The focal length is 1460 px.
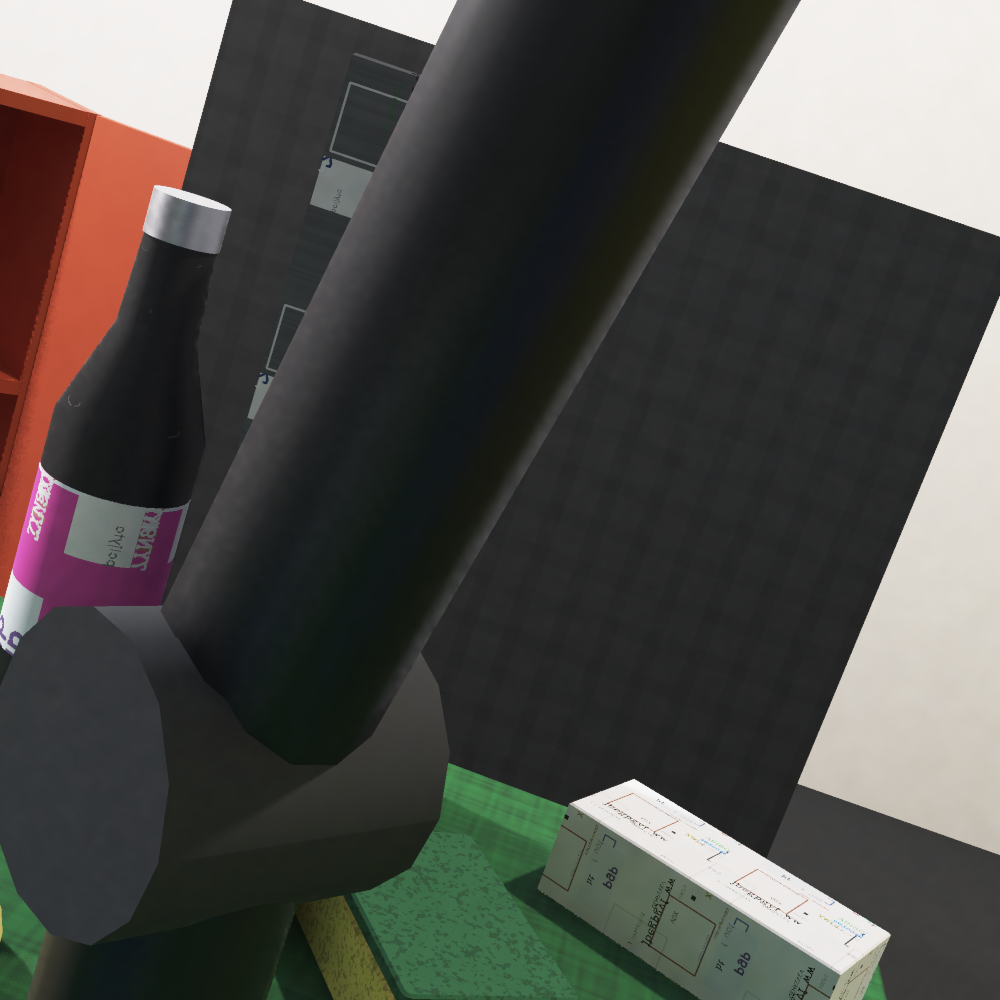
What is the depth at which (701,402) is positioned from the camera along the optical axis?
993mm

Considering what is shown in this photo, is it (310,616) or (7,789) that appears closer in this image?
(310,616)

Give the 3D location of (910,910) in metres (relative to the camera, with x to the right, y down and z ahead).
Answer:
(0.719, 0.719, 2.566)

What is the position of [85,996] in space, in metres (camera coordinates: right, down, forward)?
(-0.095, 0.114, 0.336)

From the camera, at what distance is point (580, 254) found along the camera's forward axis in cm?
26.8

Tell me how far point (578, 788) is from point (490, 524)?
0.78 metres

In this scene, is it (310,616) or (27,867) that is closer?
(310,616)

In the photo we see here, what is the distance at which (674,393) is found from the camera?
3.261ft

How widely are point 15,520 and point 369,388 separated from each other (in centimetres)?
146.0

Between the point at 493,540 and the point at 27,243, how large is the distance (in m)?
0.85

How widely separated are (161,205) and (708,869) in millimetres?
337

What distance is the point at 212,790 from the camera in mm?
302

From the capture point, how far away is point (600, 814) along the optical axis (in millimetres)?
608

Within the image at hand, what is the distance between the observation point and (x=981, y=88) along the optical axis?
2644 mm

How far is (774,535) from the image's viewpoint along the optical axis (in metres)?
1.00

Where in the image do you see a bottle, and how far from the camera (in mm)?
(124, 436), 552 mm

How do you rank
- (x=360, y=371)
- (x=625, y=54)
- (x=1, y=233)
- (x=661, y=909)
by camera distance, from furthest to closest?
(x=1, y=233), (x=661, y=909), (x=360, y=371), (x=625, y=54)

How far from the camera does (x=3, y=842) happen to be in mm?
338
